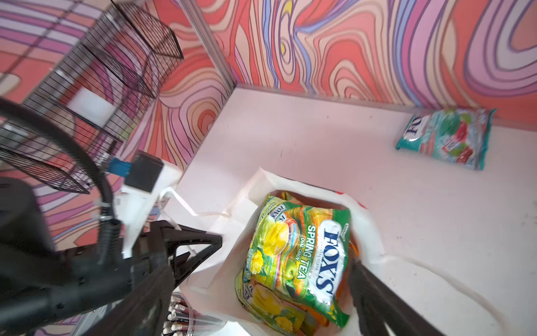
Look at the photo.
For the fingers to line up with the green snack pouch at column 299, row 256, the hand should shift 5.6 centimetres right.
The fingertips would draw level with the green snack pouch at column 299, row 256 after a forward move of 10.7 centimetres.
